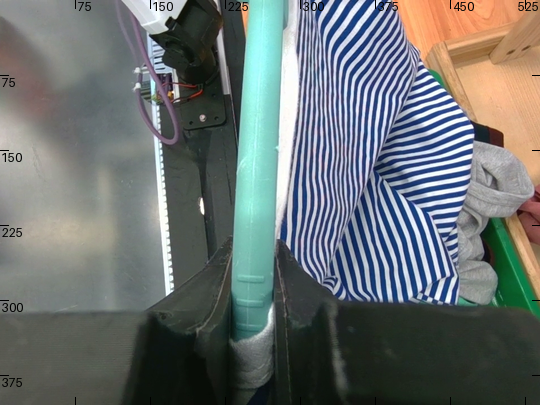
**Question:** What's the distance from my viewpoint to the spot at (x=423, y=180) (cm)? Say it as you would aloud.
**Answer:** Thirty-four centimetres

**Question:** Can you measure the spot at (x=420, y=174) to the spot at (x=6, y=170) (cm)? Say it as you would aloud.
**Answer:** Sixty-two centimetres

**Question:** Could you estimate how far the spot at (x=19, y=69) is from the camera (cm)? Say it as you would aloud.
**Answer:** Sixty-two centimetres

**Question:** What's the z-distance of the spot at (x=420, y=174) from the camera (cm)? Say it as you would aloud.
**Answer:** Thirty-four centimetres

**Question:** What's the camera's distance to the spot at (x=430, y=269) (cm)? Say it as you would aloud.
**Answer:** Thirty-four centimetres

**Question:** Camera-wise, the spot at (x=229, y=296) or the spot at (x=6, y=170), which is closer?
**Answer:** The spot at (x=229, y=296)

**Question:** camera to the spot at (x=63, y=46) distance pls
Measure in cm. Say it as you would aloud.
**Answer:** Sixty-two centimetres

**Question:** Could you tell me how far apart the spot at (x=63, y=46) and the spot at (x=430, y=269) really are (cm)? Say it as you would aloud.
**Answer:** Sixty-eight centimetres

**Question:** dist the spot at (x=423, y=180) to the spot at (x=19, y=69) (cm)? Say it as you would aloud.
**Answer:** Sixty-eight centimetres

